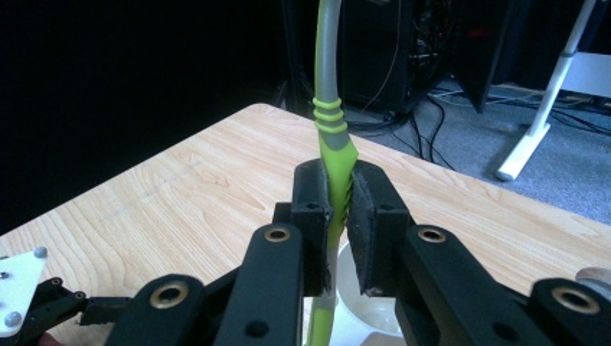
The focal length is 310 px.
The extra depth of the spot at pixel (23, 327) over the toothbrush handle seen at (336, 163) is 0.111 m.
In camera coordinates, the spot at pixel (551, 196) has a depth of 1.129 m.
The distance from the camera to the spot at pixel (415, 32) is 1.443 m.
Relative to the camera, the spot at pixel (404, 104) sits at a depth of 1.534 m.
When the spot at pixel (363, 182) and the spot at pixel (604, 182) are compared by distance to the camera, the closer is the spot at pixel (363, 182).
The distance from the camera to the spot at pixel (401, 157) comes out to 0.436 m.
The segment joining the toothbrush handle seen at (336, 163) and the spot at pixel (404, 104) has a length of 1.549 m.
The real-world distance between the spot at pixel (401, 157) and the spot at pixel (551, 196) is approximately 1.035 m.
